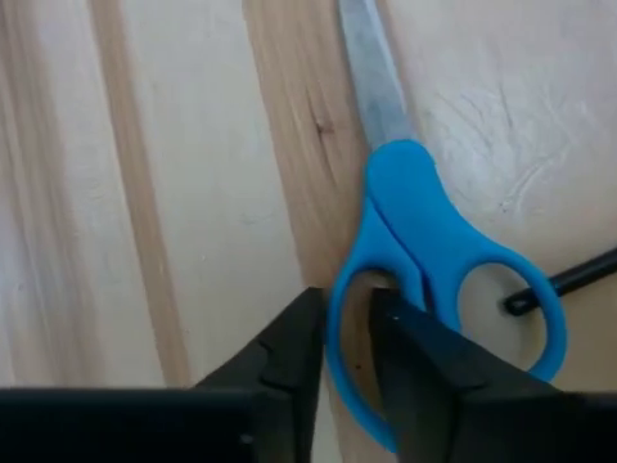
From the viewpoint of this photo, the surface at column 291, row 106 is 11 cm away.
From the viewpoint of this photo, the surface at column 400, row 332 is 8 cm away.
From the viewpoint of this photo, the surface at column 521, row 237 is 10 cm away.
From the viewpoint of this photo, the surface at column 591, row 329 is 10 cm away.
